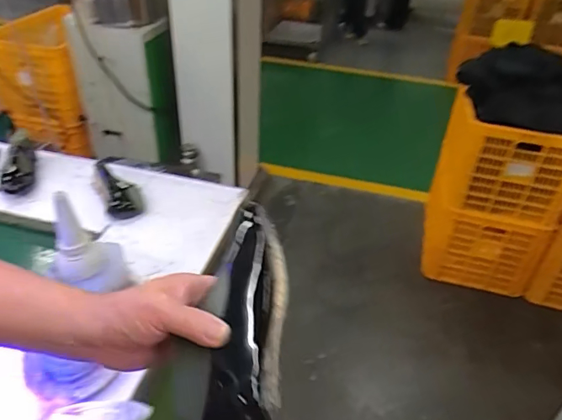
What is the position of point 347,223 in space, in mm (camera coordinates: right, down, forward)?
(323, 67, 2284)

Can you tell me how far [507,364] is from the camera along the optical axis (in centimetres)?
167.3

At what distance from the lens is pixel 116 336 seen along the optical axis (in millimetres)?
383

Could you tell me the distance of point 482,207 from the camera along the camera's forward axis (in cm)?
180.6

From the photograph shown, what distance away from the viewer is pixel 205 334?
38.0cm

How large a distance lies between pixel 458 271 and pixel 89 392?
164.0cm

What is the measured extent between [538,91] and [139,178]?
154.0cm

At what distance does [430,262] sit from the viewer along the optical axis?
2001 millimetres

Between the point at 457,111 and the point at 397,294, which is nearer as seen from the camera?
the point at 397,294

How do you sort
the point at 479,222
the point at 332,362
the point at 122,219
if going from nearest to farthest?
1. the point at 122,219
2. the point at 332,362
3. the point at 479,222

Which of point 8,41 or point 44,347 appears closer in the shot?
point 44,347

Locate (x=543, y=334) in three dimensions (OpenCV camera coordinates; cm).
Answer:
(99.3, 47.2, 178.8)

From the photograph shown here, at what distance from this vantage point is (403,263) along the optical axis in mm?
2041

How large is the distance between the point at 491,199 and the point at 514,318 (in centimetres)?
48.5

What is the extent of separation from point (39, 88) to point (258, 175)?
1138mm

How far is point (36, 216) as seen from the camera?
1060mm

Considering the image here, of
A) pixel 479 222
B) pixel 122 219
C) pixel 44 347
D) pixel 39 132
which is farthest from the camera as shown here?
pixel 39 132

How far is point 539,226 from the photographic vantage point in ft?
5.829

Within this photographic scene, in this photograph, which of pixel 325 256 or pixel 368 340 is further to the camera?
pixel 325 256

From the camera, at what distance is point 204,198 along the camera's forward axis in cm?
112.8

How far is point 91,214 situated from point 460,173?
1321mm

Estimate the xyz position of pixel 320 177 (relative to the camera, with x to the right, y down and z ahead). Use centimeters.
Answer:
(22.3, -18.1, 264.8)

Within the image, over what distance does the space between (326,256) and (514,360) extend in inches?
31.05
